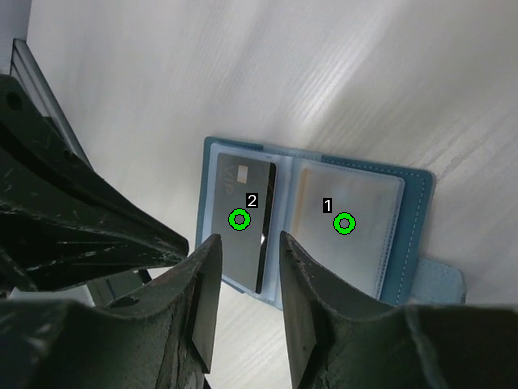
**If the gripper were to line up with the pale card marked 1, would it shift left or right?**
right

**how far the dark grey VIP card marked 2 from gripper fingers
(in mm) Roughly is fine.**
69 mm

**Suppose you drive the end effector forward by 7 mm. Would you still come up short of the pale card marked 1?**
yes

